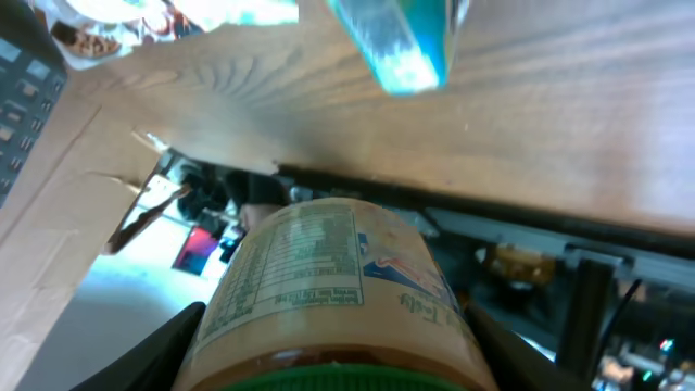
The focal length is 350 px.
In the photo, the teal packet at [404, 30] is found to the right of the gripper.
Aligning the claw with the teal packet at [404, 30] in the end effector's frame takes 2 cm to the right and 7 cm up.
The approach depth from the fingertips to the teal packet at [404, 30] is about 4 cm.
